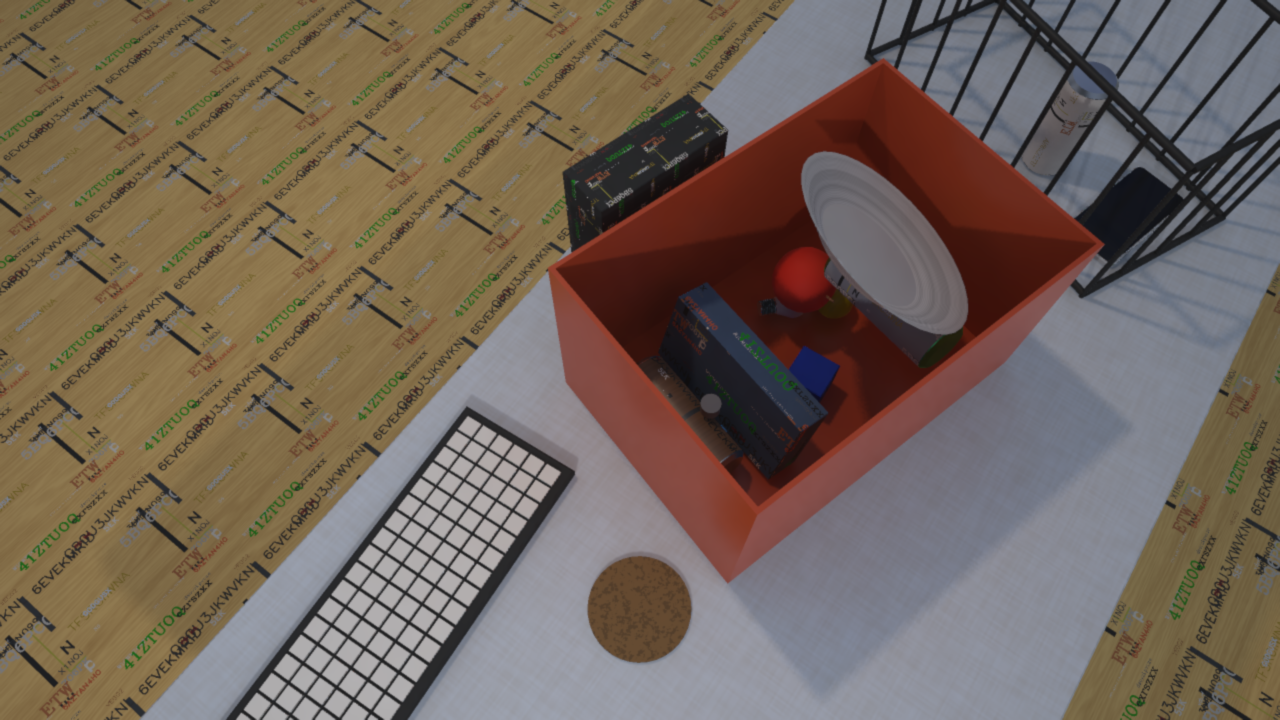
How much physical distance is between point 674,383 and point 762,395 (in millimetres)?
94

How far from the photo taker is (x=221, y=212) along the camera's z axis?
5.765 ft

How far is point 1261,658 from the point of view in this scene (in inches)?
54.88

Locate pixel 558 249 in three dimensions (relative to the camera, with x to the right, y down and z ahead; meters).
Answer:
(-0.158, -0.214, 1.724)

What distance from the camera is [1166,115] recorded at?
1.086 meters

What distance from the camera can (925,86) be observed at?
3.426ft

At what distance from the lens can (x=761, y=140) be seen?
2.577 feet

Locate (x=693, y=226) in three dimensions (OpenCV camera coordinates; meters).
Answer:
(0.050, -0.124, 0.827)

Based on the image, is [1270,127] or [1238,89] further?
[1238,89]

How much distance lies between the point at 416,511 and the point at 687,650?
28.4 cm

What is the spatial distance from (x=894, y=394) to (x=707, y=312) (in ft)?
0.735

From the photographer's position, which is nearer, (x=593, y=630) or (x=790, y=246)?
(x=593, y=630)

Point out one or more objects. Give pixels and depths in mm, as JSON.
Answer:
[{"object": "phone", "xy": [1128, 212], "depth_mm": 1011}, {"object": "box", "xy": [740, 380], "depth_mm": 826}]

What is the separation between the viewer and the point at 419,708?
779mm

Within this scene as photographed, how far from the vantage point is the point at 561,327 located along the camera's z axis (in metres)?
0.800

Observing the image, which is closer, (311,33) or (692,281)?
(692,281)

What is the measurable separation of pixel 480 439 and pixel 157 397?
0.993 m

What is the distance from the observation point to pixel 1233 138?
95.5 centimetres
